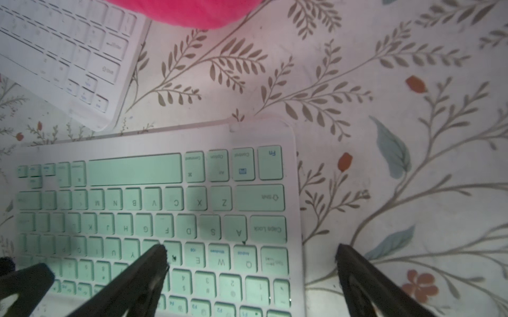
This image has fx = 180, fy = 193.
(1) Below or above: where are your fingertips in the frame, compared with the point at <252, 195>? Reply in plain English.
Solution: In the frame, the fingertips are below the point at <252, 195>.
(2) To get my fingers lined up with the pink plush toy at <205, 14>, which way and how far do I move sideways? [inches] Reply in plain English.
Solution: In the left-right direction, the pink plush toy at <205, 14> is displaced from the claw by 1.0 inches left.
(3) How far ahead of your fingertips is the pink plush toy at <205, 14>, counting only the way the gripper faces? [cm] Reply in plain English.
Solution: The gripper's remaining advance to be level with the pink plush toy at <205, 14> is 4.8 centimeters.
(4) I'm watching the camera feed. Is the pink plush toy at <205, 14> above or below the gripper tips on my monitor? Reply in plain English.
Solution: The pink plush toy at <205, 14> appears above the gripper tips in the image.
